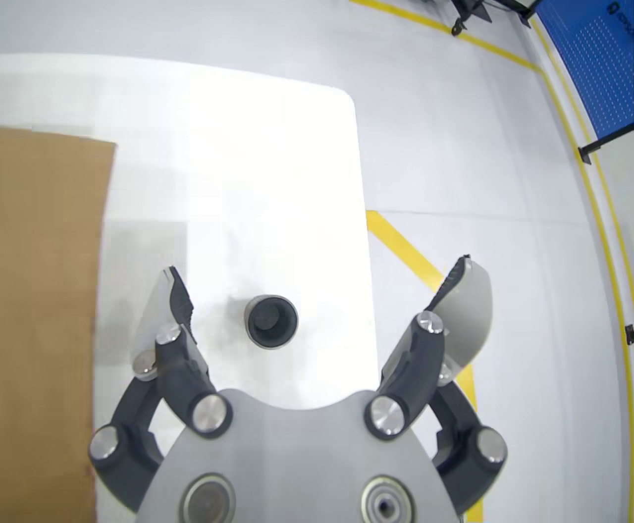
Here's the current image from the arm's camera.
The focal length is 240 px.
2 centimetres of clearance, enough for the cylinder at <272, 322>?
No
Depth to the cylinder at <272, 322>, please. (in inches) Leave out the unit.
9.3
